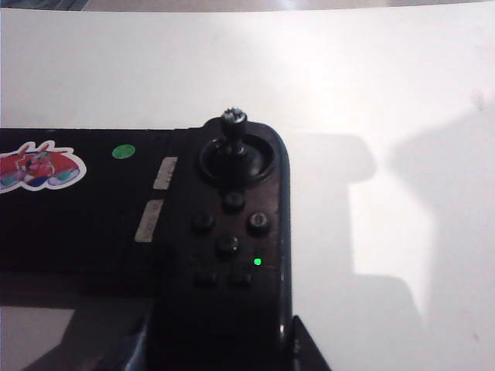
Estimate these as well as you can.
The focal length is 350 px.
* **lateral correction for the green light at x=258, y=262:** right
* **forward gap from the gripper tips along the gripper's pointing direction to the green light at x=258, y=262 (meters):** 0.012
